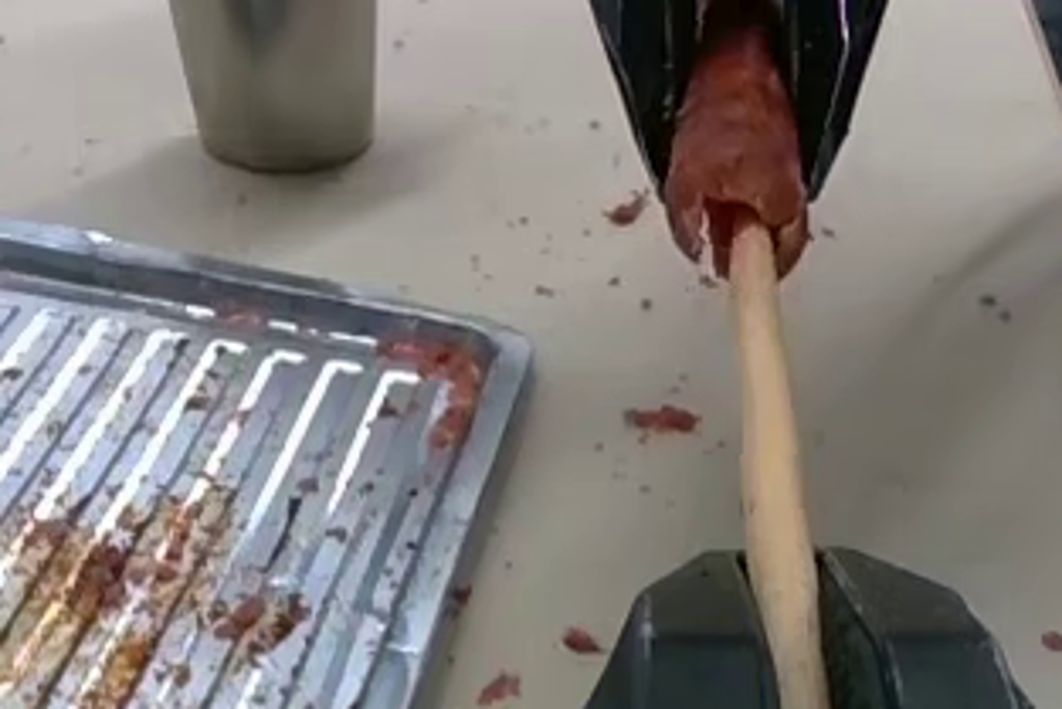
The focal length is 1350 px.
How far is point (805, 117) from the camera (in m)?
0.167
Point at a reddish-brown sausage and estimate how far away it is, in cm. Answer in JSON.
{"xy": [734, 150], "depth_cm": 15.3}
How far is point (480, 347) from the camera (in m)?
0.295
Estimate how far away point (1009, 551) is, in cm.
27.0
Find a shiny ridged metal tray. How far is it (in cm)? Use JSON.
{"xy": [191, 483], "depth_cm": 25.9}
